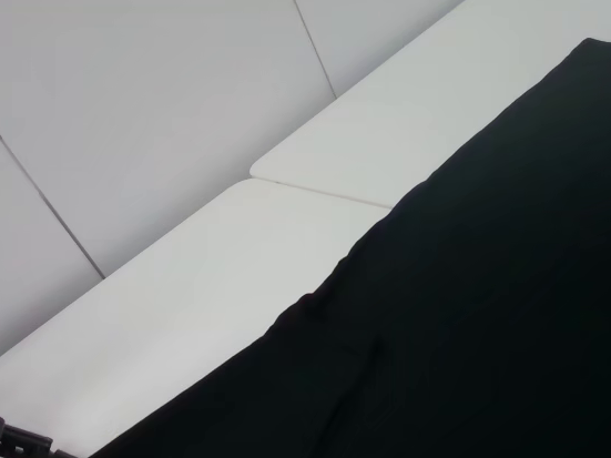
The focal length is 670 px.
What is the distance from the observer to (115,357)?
1.961 feet

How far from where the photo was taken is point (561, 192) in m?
0.510

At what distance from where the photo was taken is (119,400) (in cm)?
53.9

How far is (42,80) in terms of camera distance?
70.9 centimetres

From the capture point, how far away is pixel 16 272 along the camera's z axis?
2.411ft

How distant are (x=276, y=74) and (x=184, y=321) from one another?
1.279 feet

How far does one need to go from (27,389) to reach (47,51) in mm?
343

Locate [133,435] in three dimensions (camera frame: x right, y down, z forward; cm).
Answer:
(-12.5, 15.0, 48.7)

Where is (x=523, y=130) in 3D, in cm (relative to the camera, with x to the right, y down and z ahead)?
(19.7, -8.9, 61.2)

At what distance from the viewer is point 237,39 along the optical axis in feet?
2.690

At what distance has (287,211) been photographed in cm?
68.8

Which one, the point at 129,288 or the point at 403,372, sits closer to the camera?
the point at 403,372

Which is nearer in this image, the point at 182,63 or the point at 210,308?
the point at 210,308

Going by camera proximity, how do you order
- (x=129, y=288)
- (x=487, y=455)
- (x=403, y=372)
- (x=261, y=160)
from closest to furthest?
(x=487, y=455) < (x=403, y=372) < (x=129, y=288) < (x=261, y=160)

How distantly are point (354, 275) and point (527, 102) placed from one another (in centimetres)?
26.2

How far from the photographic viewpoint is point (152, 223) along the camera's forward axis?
31.89 inches

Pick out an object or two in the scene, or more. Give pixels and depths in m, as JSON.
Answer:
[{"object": "grey panelled wall", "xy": [109, 87], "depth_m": 0.748}]

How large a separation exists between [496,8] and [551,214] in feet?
1.667
